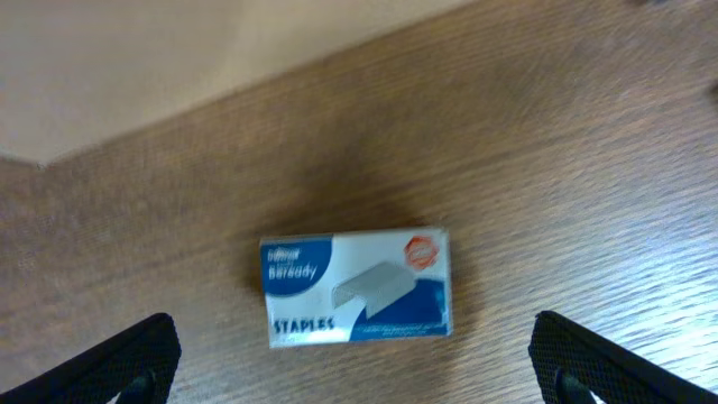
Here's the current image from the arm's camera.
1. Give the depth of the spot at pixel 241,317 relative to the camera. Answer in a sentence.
The depth is 118 mm.
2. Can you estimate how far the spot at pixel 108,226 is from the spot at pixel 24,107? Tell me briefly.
approx 43 mm
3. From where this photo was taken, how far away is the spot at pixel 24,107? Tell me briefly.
Close to 112 mm.
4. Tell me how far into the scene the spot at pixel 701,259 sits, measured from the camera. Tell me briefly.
112 mm or so.
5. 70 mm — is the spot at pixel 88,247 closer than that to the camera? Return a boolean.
false
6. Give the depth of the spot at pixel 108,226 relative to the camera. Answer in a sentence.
It's 122 mm away.
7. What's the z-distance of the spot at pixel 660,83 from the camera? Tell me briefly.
Roughly 117 mm from the viewpoint.
